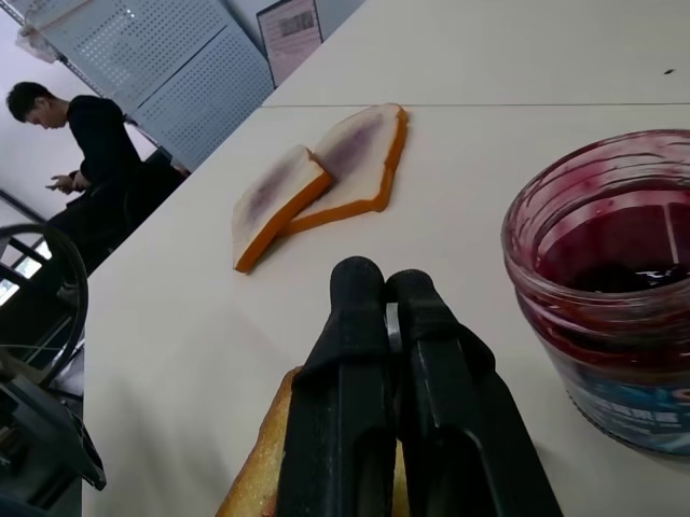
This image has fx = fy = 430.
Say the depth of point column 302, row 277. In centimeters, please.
31.1 centimeters
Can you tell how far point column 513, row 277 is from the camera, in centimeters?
10.7 centimeters
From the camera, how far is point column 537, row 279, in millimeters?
100 millimeters
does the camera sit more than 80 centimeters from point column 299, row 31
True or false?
True
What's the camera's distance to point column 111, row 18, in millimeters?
1204 millimeters
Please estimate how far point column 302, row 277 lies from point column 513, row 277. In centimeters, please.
21.7 centimeters
